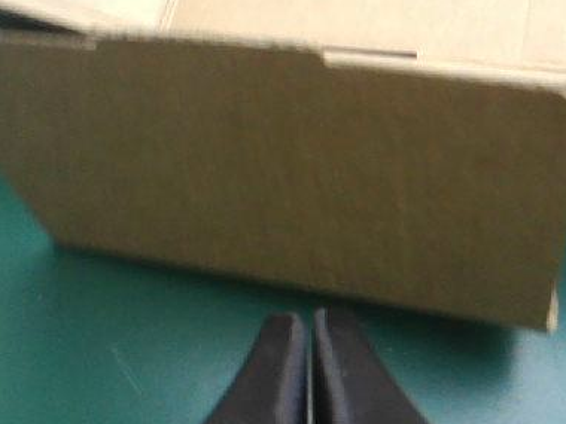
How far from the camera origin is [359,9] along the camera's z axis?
0.296 m

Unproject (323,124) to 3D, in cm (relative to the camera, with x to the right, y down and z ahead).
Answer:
(0.9, -2.0, 16.6)

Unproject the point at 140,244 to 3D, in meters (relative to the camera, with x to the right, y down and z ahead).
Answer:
(-0.046, 0.010, 0.239)

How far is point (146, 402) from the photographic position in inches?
9.03

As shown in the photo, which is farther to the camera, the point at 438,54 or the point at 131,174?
the point at 438,54

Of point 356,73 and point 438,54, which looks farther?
point 438,54

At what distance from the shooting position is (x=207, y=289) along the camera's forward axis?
9.70 inches

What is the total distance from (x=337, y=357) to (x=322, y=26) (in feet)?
0.707

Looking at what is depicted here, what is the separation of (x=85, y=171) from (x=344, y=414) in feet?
0.470

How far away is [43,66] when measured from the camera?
174 mm

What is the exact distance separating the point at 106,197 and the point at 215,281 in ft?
0.162

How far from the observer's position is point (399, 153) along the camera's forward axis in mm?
167

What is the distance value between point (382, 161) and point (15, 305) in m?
0.139

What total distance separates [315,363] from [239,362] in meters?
0.138

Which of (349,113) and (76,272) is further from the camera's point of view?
(76,272)

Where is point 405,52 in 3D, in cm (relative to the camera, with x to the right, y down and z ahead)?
(4.8, -6.2, 28.1)

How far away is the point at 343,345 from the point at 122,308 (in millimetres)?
154

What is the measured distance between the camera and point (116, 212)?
0.737 ft

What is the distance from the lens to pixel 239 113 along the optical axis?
0.170m

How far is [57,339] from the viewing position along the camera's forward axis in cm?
24.0

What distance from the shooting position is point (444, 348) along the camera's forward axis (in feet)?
0.769
